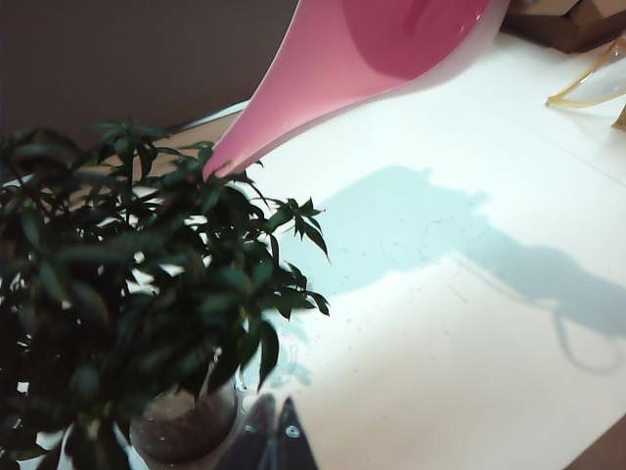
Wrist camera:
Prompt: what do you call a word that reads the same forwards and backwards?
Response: a palindrome

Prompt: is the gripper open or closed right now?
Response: looks closed, or nearly so

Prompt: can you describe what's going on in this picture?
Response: a pink container with a narrow spout is tipped over a leafy, dark green potted plant, as if watering it. they're above a white surface with a shadow stretching across it, and the dark tips of a gripper show at the bottom.

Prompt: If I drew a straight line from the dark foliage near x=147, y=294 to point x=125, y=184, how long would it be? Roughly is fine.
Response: 6 cm

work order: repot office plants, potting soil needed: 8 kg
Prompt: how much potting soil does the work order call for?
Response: it calls for 8 kg of potting soil.

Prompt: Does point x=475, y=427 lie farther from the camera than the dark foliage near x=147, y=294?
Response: yes

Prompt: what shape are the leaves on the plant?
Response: narrow with pointed tips

